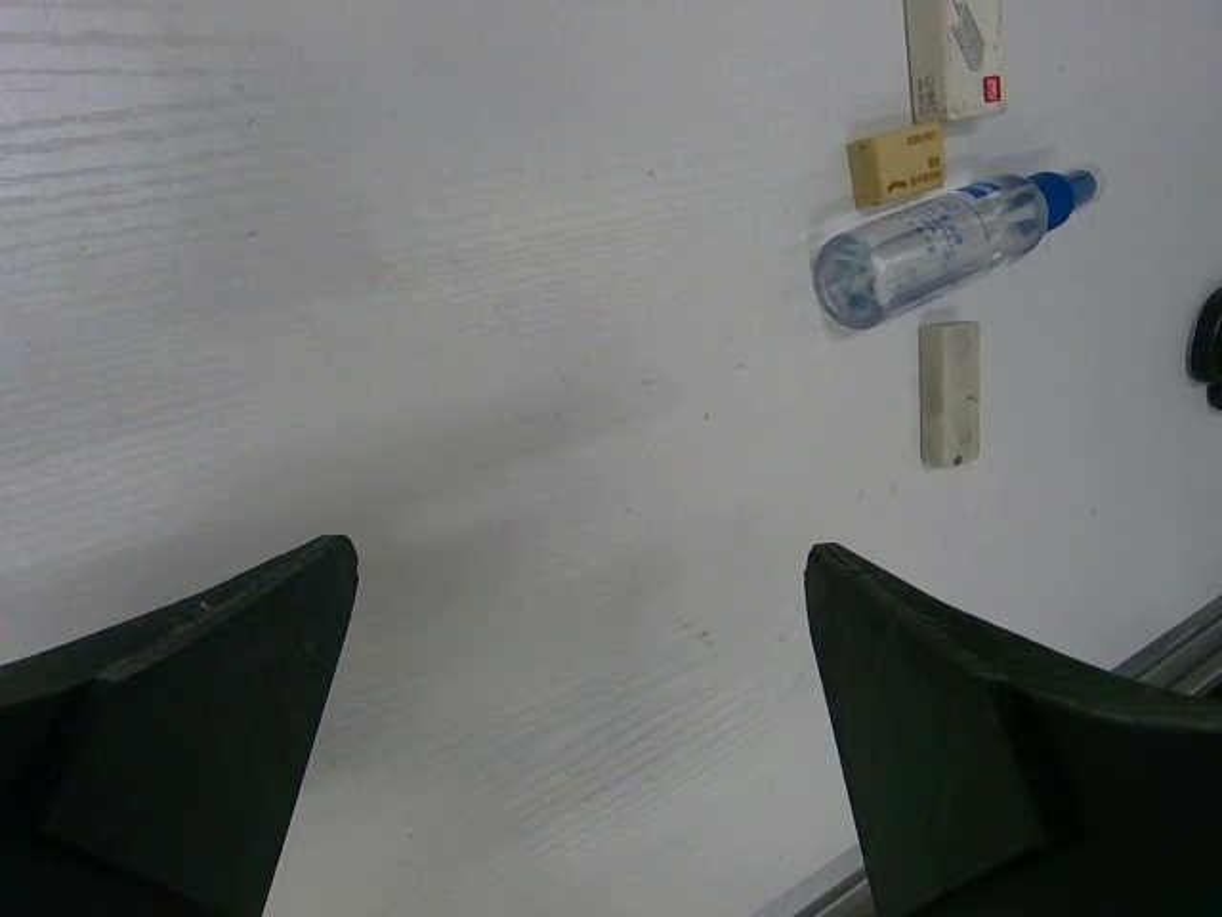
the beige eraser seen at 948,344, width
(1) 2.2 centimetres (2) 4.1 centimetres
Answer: 1
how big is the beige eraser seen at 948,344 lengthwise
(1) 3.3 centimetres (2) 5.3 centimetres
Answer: 2
